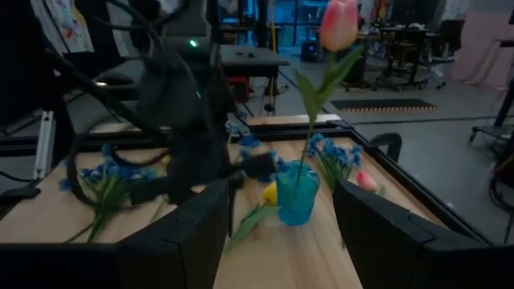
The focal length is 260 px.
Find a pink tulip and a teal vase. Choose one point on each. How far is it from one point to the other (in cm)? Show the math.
Pink tulip: pixel (339, 23), depth ≈ 22.4 cm
Teal vase: pixel (296, 193), depth ≈ 39.5 cm
Gap across the image ≈ 17.7 cm
Depth gap = 39.5 − 22.4 = 17.1 cm
Total distance = √(gap across the image² + depth gap²) = √(17.7² + 17.1²) = 24.6 cm
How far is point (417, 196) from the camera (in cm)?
48.2
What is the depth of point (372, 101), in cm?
362.7
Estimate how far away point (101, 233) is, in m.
0.398
